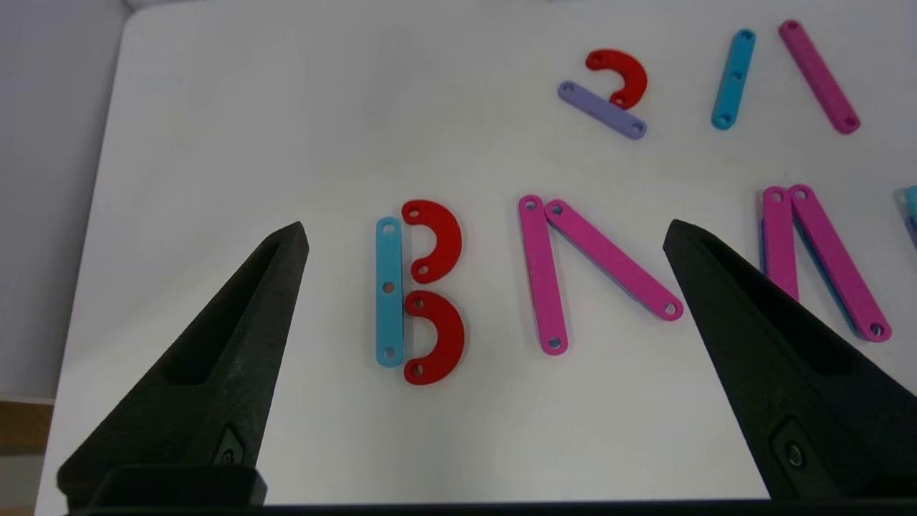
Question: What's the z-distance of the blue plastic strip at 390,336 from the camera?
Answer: 14 inches

